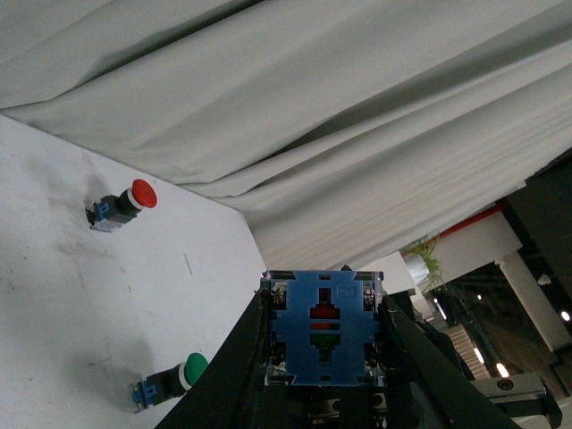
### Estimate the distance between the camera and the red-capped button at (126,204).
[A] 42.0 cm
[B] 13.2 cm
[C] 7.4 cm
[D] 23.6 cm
[A]

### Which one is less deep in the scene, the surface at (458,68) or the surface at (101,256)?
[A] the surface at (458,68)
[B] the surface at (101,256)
[B]

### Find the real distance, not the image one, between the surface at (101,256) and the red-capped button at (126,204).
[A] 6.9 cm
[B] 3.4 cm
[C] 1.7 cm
[A]

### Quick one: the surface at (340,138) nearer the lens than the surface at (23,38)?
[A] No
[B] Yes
[A]

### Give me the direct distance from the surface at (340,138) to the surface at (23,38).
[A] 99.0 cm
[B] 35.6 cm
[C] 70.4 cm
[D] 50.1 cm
[D]

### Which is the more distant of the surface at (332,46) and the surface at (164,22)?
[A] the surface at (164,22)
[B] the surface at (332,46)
[B]

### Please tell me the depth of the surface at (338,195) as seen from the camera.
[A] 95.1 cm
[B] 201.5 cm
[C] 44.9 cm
[A]

